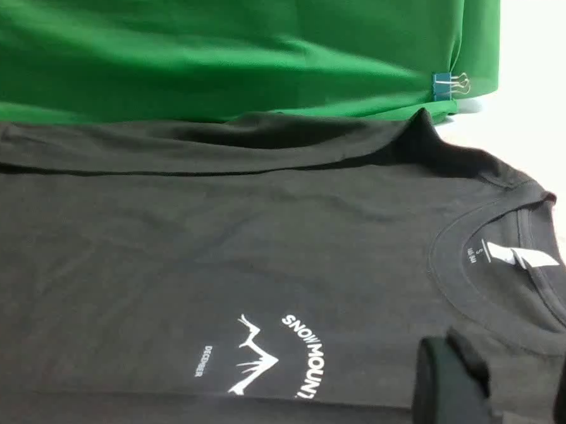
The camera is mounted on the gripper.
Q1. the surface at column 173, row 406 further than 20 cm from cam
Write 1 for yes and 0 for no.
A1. 1

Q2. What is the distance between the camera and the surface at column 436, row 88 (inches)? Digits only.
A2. 26.7

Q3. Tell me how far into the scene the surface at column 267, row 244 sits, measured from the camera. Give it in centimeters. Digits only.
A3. 46.4

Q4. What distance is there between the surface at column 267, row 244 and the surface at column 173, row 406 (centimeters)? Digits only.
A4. 17.0

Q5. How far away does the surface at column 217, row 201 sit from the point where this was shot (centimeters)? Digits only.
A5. 53.2

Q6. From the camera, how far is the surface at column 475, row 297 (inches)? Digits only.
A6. 15.5

